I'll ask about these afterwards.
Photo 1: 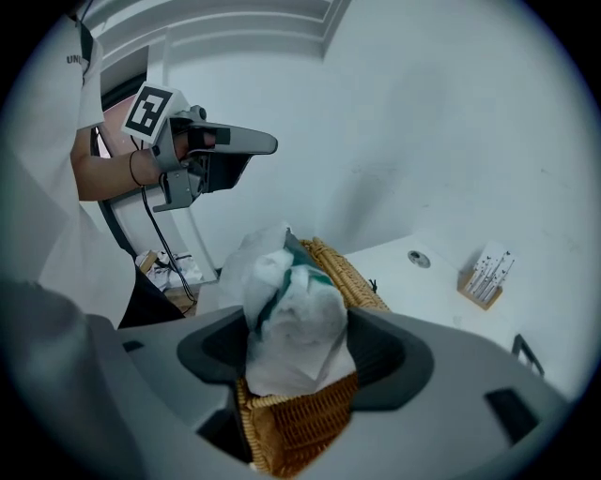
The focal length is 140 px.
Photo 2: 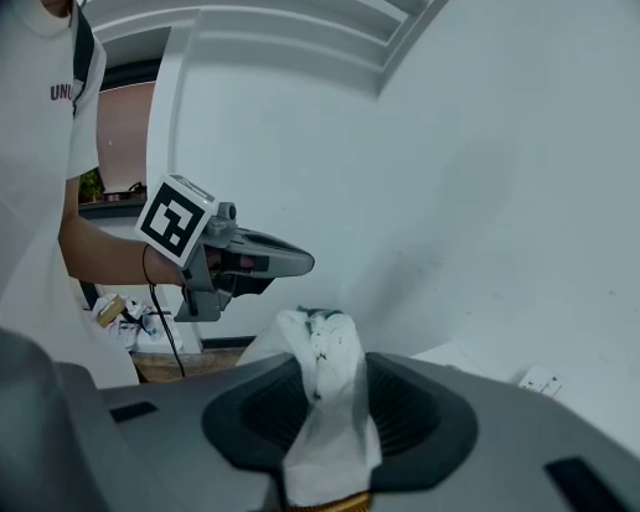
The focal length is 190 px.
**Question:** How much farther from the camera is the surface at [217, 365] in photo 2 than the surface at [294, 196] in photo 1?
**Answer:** 23.5 centimeters

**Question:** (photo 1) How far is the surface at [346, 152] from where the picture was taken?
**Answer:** approximately 57.6 centimeters

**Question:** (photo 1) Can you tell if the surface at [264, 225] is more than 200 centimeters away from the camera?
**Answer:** nope

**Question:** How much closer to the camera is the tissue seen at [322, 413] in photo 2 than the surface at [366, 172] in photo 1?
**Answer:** 41.4 centimeters

